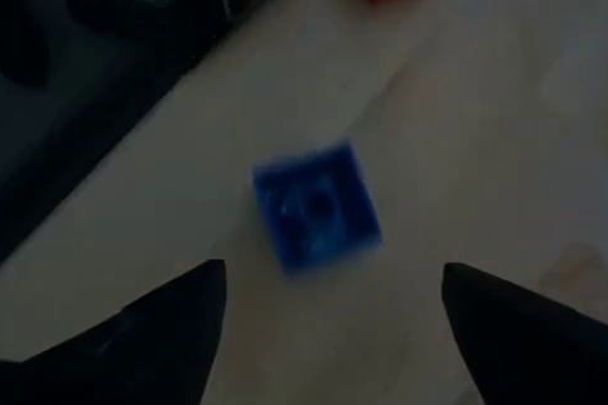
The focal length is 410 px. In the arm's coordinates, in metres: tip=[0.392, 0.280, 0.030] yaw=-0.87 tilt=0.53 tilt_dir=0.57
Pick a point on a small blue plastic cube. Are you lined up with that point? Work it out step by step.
Small blue plastic cube: pixel (318, 211)
Where the gripper would land: (323, 275)
Error right in the picture ~ -0.004 m
Error up in the picture ~ 0.019 m
Picture right, in the arm's axes = (cos(yaw), sin(yaw)) = (cos(-0.87), sin(-0.87)) = (0.645, -0.764)
Picture up, in the arm's axes = (-sin(yaw), cos(yaw)) = (0.764, 0.645)
Move = error right * picture right + error up * picture up = -0.004 * (0.645, -0.764) + 0.019 * (0.764, 0.645) = (0.012, 0.015) m
Goal = tip + move = (0.392, 0.280) + (0.012, 0.015) = (0.404, 0.295) m
Length of the move = sqrt(0.012**2 + 0.015**2) = 0.019 m
Lined up (within 0.02 m)? 0.019 < 0.02, so yes
